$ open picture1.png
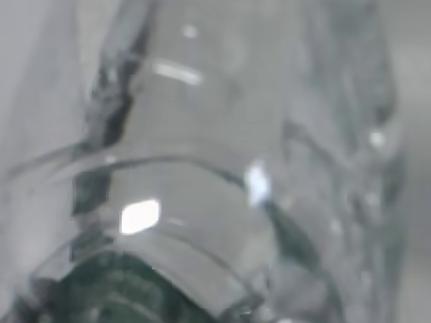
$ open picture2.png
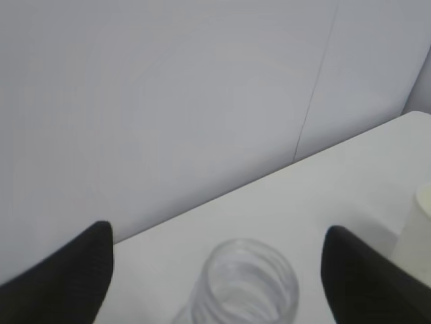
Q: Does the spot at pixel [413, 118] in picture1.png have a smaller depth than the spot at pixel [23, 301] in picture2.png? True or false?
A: false
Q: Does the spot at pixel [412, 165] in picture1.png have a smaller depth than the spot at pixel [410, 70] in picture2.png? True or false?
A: true
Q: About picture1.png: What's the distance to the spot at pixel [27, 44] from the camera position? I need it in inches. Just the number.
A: 15.3
